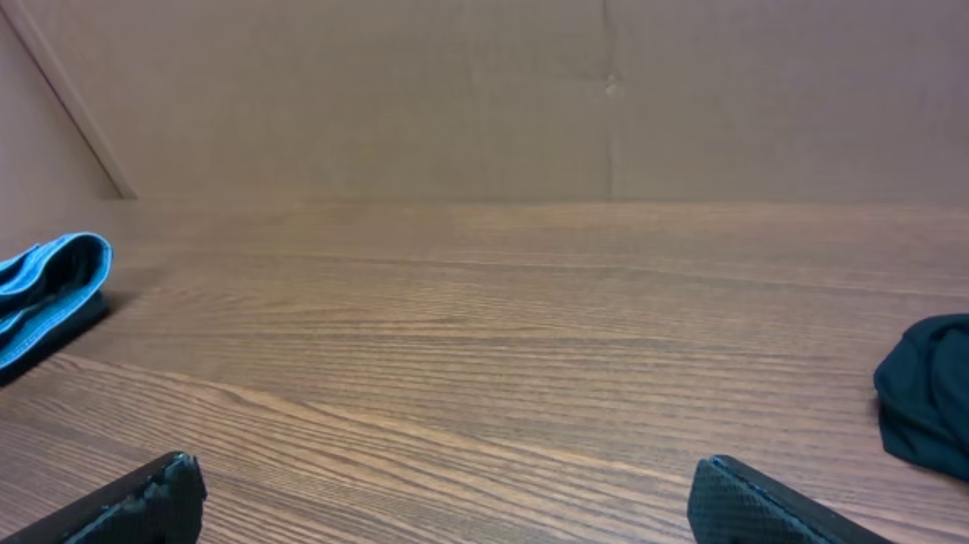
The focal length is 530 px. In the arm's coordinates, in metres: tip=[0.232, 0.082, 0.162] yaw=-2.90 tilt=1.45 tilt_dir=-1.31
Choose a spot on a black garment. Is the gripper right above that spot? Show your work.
Black garment: at (924, 371)
Spot straight below the gripper: below the picture
Gap right in the picture ≈ 0.240 m
Gap up in the picture ≈ 0.155 m
Picture right, in the arm's axes = (cos(yaw), sin(yaw)) = (cos(-2.90), sin(-2.90)) = (-0.971, -0.239)
Picture up, in the arm's axes = (-sin(yaw), cos(yaw)) = (0.239, -0.971)
Move = gap right × picture right + gap up × picture up = 0.240 × (-0.971, -0.239) + 0.155 × (0.239, -0.971) = (-0.196, -0.208) m
Goal = tip + move = (0.232, 0.082) + (-0.196, -0.208) = (0.036, -0.126) m
Distance to move = √((-0.196)² + (-0.208)²) = 0.286 m
Lined up (within 0.02 m)? 0.286 ≥ 0.02, so no
